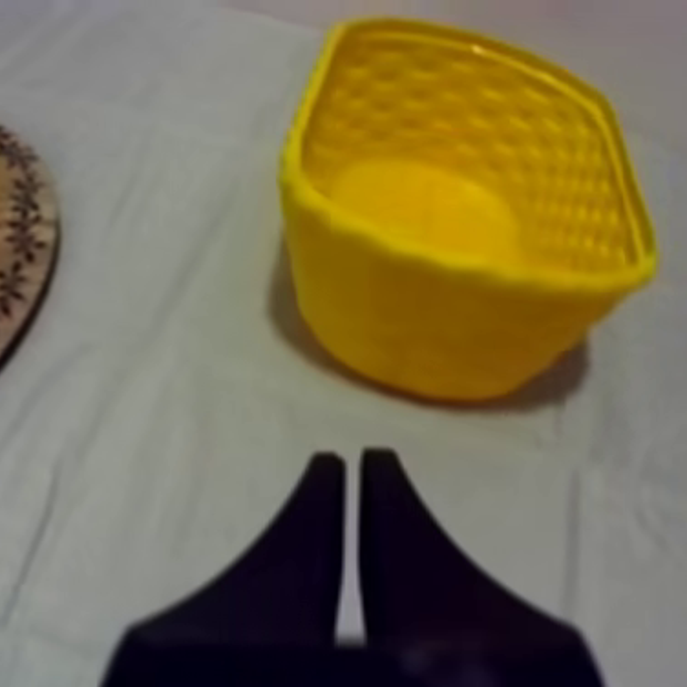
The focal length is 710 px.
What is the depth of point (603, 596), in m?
0.319
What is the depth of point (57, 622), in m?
0.256
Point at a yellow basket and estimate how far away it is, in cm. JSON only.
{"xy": [477, 278], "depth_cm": 28.1}
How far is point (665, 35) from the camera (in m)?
0.558
